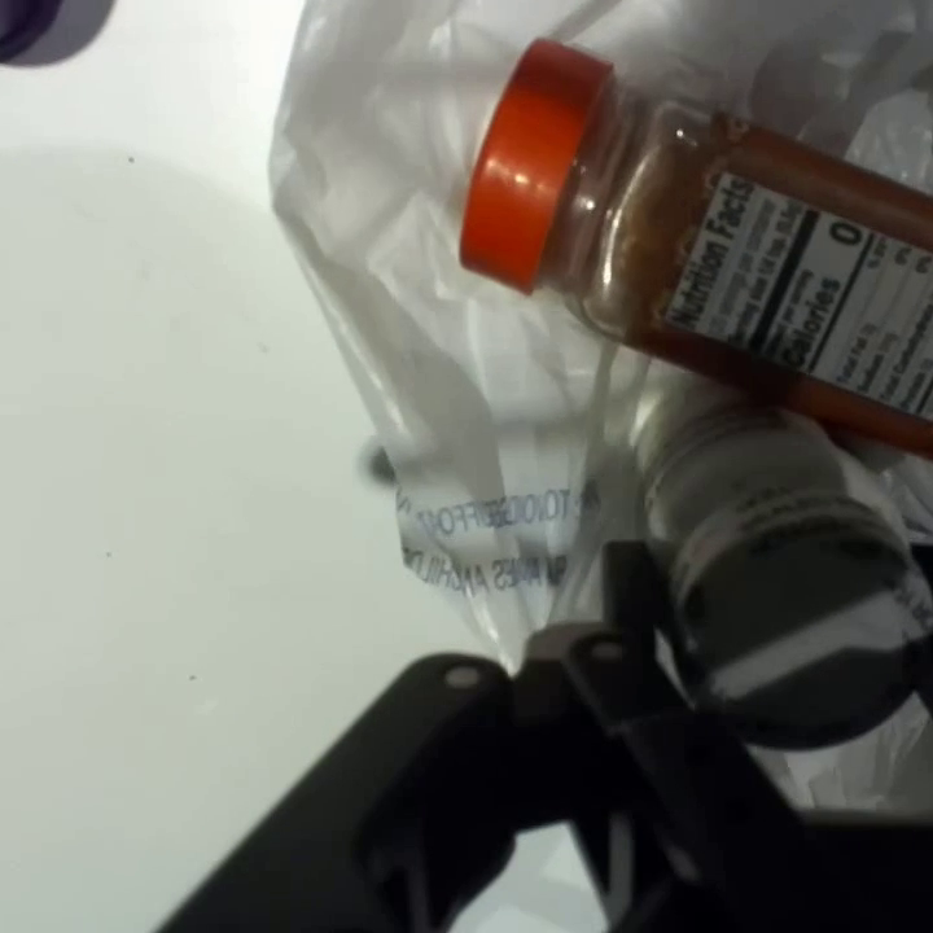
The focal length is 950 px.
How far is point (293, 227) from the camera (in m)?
0.203
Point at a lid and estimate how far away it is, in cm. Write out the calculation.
Position in the image: (557, 82)
Opposite edges: (486, 275), (569, 48)
Apparent size = sqrt((569 - 486)^2 + (275 - 48)^2) = 242 px
Physical size: about 4.0 cm
Distance = focal length * physical size / apparent size = 950 * 4.0 / 242 = 15.7 cm
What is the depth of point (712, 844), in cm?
8.3
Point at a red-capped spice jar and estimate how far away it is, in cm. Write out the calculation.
Position in the image: (748, 257)
Opposite edges: (723, 382), (818, 152)
Apparent size = sqrt((818 - 723)^2 + (382 - 152)^2) = 249 px
Physical size: about 4.1 cm
Distance = focal length * physical size / apparent size = 950 * 4.1 / 249 = 15.6 cm
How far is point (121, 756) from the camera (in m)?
0.272
